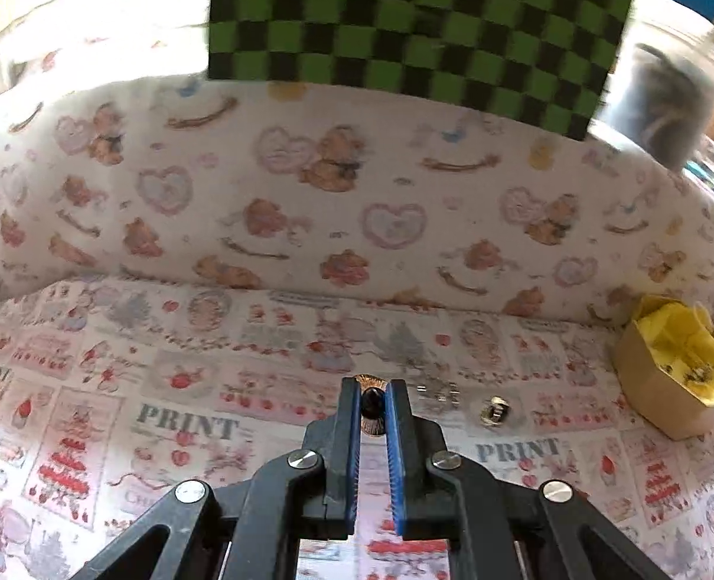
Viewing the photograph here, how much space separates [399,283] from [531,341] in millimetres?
104

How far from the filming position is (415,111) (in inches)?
6.12

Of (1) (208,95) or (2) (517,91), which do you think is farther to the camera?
(1) (208,95)

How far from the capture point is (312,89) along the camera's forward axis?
14.8 centimetres

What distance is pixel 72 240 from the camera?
0.658ft

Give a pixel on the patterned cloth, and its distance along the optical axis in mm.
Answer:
[180, 421], 157 mm

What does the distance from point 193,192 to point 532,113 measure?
17.6 centimetres

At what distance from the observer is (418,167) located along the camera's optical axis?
177mm

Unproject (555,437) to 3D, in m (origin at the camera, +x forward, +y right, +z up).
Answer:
(0.179, 0.117, -0.087)

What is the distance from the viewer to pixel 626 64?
168 millimetres

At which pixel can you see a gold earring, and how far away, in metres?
(371, 401), 0.120 metres

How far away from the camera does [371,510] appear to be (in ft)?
0.47

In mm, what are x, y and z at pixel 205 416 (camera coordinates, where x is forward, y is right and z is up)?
(162, -76, -63)

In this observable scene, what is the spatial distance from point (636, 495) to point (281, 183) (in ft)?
0.92

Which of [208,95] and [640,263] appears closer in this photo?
[208,95]

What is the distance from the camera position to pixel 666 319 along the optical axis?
8.94 inches

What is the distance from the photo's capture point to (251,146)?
166 mm

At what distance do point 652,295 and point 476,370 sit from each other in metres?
0.18

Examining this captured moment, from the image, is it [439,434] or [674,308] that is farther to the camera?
[674,308]
